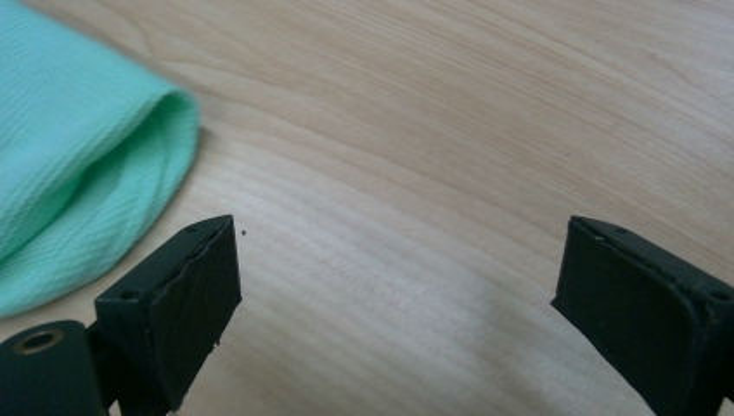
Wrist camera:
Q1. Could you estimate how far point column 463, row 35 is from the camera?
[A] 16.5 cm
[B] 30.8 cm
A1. A

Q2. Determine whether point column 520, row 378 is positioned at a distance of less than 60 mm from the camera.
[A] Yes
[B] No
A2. B

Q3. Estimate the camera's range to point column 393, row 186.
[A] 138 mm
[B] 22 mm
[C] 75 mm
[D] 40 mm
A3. A

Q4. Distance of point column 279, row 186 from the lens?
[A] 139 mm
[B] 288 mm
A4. A

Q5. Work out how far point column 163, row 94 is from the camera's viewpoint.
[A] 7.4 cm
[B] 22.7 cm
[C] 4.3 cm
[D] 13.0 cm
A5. D

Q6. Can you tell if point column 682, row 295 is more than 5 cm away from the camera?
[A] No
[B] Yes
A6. B

